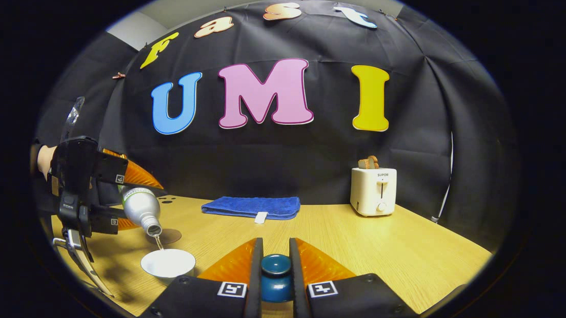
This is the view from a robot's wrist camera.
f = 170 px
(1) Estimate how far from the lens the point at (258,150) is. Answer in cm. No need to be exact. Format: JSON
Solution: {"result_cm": 68}
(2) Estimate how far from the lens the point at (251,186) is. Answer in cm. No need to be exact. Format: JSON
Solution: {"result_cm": 71}
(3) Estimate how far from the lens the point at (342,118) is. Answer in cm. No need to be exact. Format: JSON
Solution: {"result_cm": 60}
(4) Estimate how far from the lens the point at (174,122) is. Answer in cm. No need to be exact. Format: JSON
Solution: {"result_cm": 71}
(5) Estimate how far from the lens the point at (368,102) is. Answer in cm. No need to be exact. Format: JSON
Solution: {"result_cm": 56}
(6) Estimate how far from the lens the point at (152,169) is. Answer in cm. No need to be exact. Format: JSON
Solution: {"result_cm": 78}
